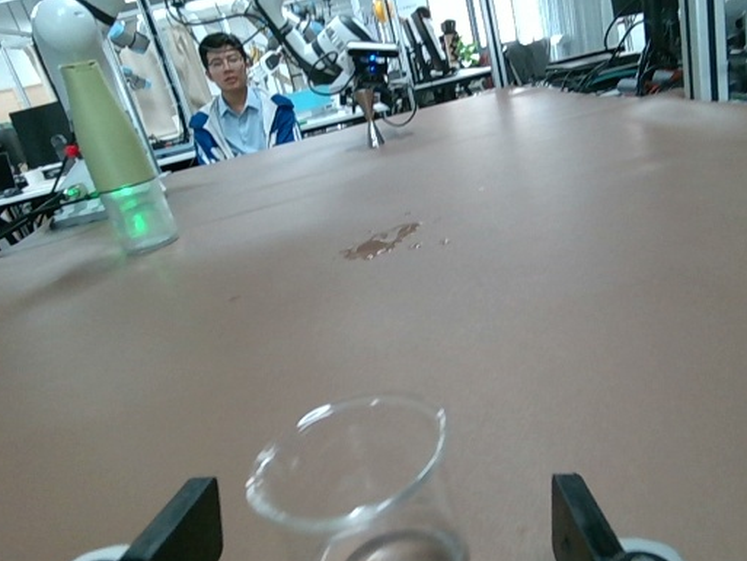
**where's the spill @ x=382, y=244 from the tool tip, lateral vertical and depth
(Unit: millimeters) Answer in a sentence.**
Seen from the gripper's frame, the fingertips reach the spill @ x=382, y=244 by moving 25 mm to the left, 48 mm up and 350 mm forward.

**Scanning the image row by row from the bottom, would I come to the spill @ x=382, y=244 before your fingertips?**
No.

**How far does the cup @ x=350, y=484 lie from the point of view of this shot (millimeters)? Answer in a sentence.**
The distance between the lens and the cup @ x=350, y=484 is 216 mm.

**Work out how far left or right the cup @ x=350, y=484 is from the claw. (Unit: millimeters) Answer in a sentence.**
Compared with the fingertips, the cup @ x=350, y=484 sits off to the side by 18 mm to the left.

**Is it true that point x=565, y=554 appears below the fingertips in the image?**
Yes.

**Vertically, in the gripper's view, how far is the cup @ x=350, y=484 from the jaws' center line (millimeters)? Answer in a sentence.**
The tool-frame vertical offset from the gripper line to the cup @ x=350, y=484 comes out to 26 mm down.

